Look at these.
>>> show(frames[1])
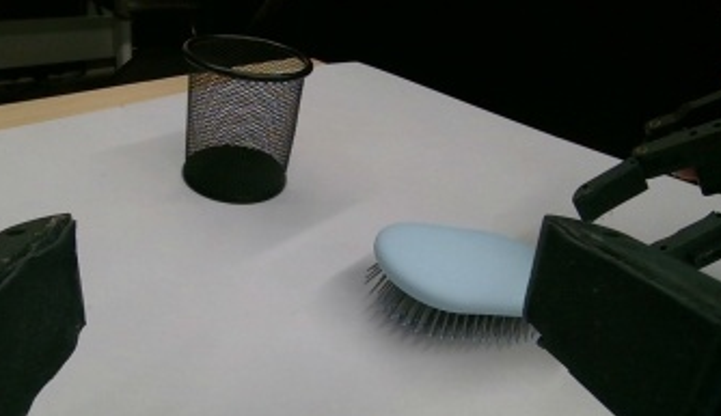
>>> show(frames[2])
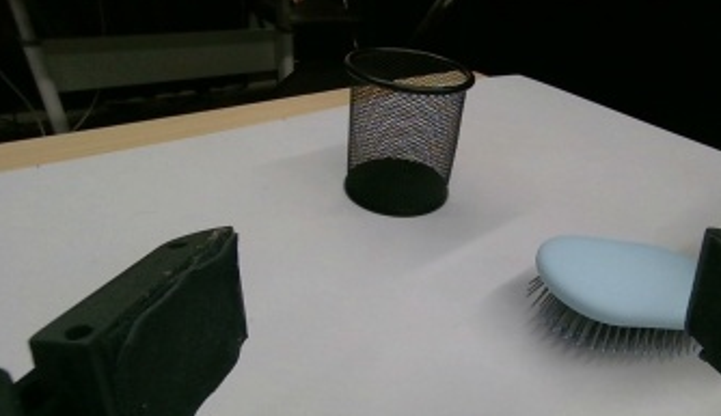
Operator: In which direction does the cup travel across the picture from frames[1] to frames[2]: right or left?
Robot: right
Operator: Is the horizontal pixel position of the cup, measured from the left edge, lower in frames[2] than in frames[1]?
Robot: no
